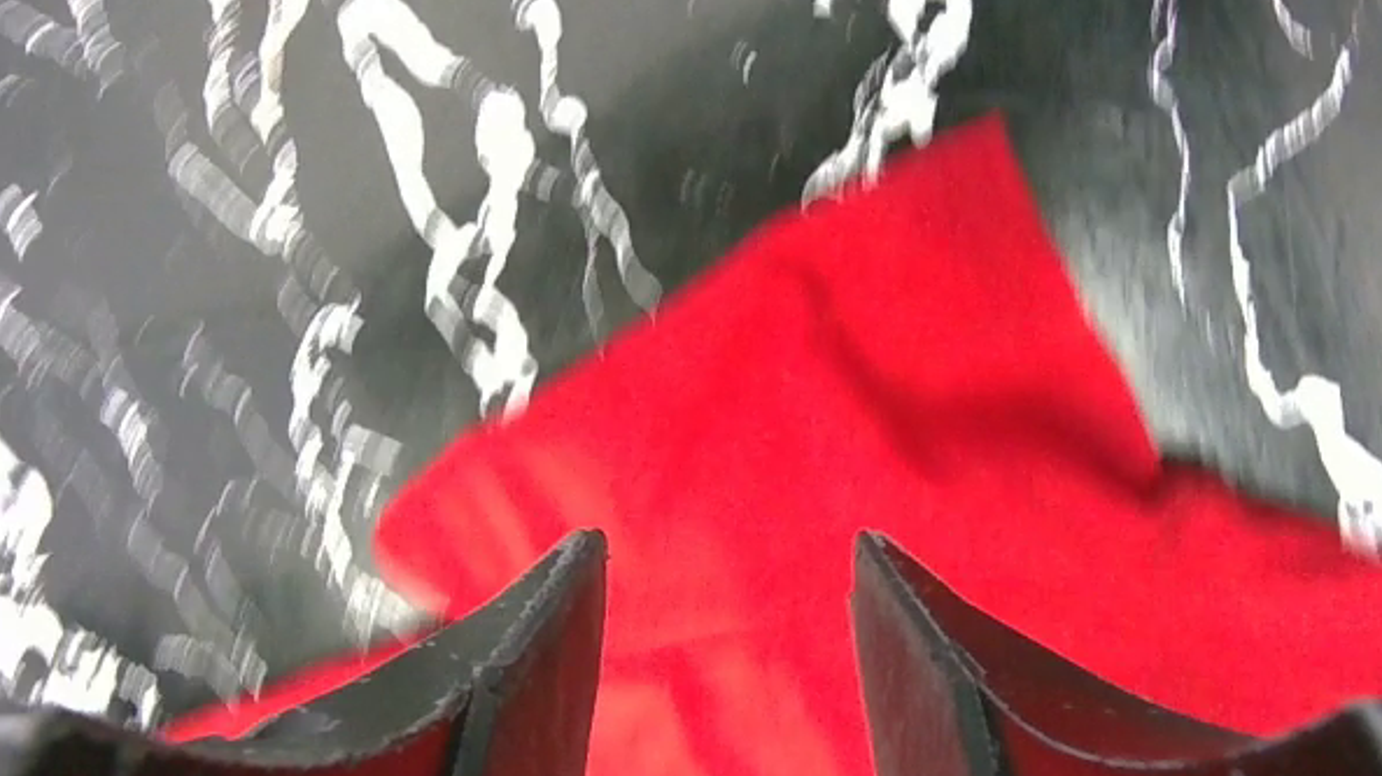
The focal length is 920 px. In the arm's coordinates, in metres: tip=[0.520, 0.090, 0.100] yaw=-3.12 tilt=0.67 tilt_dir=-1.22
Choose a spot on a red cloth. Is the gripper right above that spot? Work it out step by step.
Red cloth: pixel (889, 367)
Where the gripper would land: (813, 432)
Gap right in the picture ≈ 0.018 m
Gap up in the picture ≈ 0.018 m
Picture right, in the arm's axes = (cos(yaw), sin(yaw)) = (cos(-3.12), sin(-3.12)) = (-1.000, -0.022)
Picture up, in the arm's axes = (-sin(yaw), cos(yaw)) = (0.022, -1.000)
Move = gap right × picture right + gap up × picture up = 0.018 × (-1.000, -0.022) + 0.018 × (0.022, -1.000) = (-0.018, -0.018) m
Target = tip + move = (0.520, 0.090) + (-0.018, -0.018) = (0.502, 0.072) m
Distance to move = √((-0.018)² + (-0.018)²) = 0.025 m
Lined up (within 0.02 m)? 0.025 ≥ 0.02, so no
